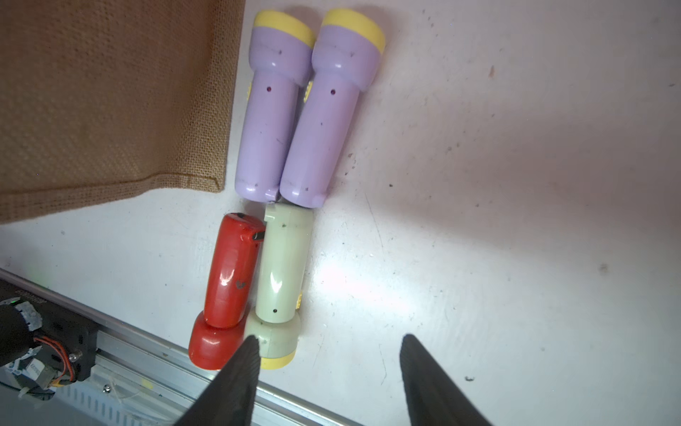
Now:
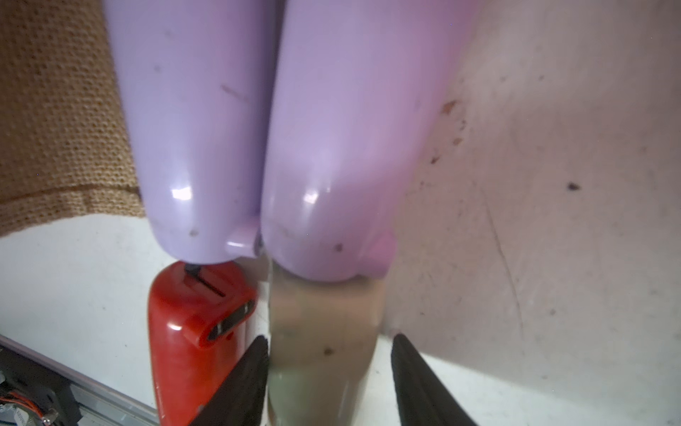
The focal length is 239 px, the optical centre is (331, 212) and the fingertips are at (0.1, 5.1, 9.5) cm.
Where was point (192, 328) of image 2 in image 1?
[245, 233]
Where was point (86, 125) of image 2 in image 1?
[199, 147]
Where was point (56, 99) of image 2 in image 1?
[192, 135]
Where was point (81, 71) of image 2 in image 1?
[205, 125]
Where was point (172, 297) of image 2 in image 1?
[235, 220]
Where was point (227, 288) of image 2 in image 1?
[255, 223]
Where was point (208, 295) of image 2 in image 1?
[248, 223]
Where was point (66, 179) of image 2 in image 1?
[183, 169]
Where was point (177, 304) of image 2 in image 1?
[238, 222]
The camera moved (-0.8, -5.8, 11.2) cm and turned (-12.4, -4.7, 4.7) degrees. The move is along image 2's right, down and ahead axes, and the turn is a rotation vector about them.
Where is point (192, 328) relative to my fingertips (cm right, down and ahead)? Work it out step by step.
In image 1: (245, 233)
Lens distortion: small
Corrected for the turn = (245, 233) rotated by (12.4, 4.7, -4.7) degrees = (266, 187)
Shift in y = 187 - 328 = -141 px
Pixels from centre = 187 - 212 = -25 px
Depth = (focal length × move down - pixels from centre × move ahead) / shift = (239 × (-5.8) - (-25) × 11.2) / (-141) = (-1386.2 - (-280)) / (-141) = -1106.2 / (-141) = 7.8 cm
Right of the camera ≈ -4.6 cm
Down from the camera ≈ 3.6 cm
From the fingertips = (right, down, depth) - fingertips = (-4.6, 3.6, 7.8) - (0.1, 5.1, 9.5) = (-4.7, -1.5, -1.7) cm
Between the fingers? no
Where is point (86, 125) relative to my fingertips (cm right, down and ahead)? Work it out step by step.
In image 1: (199, 147)
Lens distortion: small
Corrected for the turn = (199, 147) rotated by (12.4, 4.7, -4.7) degrees = (207, 103)
Shift in x = 207 - 86 = 121 px
Pixels from centre = 207 - 331 = -124 px
Depth = (focal length × move right - pixels from centre × move ahead) / shift = (239 × (-0.8) - (-124) × 11.2) / 121 = (-191.2 - (-1388.8)) / 121 = 1197.6 / 121 = 9.9 cm
Right of the camera ≈ -10.2 cm
Down from the camera ≈ -3.4 cm
From the fingertips = (right, down, depth) - fingertips = (-10.2, -3.4, 9.9) - (0.1, 5.1, 9.5) = (-10.3, -8.5, 0.4) cm
Between the fingers? no
